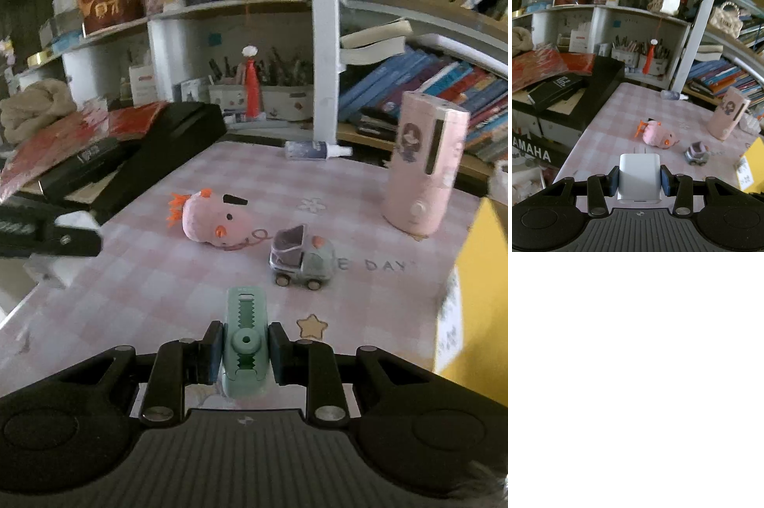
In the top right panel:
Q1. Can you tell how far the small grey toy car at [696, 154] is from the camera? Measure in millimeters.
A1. 289 millimeters

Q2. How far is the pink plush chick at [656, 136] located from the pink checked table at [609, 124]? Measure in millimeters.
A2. 121 millimeters

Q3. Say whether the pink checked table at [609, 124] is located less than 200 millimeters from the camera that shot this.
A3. No

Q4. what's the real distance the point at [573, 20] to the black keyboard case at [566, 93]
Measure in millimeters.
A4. 663 millimeters

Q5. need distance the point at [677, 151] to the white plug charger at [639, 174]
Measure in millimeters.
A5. 228 millimeters

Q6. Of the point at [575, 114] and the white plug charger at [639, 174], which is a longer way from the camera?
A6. The point at [575, 114]

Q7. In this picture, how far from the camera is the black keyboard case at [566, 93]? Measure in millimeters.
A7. 350 millimeters

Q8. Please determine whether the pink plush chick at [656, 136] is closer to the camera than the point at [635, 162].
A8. No

